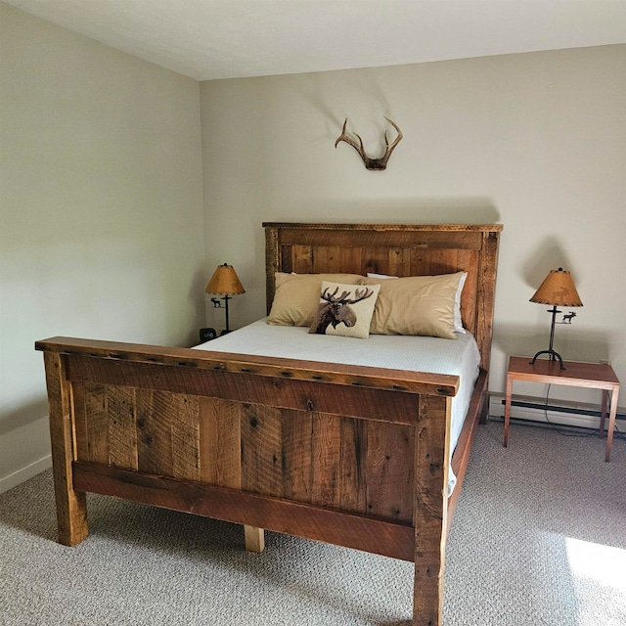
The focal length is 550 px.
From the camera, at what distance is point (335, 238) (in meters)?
3.80

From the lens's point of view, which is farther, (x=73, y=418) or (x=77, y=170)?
(x=77, y=170)

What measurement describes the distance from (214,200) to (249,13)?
5.56 ft

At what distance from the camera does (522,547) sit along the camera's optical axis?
2.29 meters

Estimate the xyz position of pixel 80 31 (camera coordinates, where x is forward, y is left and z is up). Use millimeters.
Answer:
(2990, 1263, 1529)

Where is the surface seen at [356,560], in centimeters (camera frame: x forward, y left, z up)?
(221, -17, -100)

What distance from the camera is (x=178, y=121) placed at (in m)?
3.91

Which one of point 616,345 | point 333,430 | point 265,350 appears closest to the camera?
point 333,430

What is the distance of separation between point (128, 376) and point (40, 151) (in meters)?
1.47

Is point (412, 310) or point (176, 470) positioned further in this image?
point (412, 310)

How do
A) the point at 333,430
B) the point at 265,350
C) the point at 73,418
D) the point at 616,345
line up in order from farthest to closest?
1. the point at 616,345
2. the point at 265,350
3. the point at 73,418
4. the point at 333,430

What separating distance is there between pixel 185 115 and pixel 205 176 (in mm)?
459

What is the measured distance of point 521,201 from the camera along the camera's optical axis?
3.46 meters

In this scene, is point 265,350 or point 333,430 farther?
point 265,350

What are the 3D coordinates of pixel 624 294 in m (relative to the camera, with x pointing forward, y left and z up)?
(3.33, -1.89, 0.11)

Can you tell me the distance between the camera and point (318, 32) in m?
2.97

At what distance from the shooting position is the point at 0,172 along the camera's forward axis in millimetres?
2627

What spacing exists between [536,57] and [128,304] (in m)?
2.95

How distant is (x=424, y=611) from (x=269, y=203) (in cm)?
297

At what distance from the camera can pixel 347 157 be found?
3.81 metres

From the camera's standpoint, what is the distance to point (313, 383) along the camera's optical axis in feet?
6.03

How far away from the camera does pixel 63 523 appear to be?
7.48 ft

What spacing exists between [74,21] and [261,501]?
8.38 ft
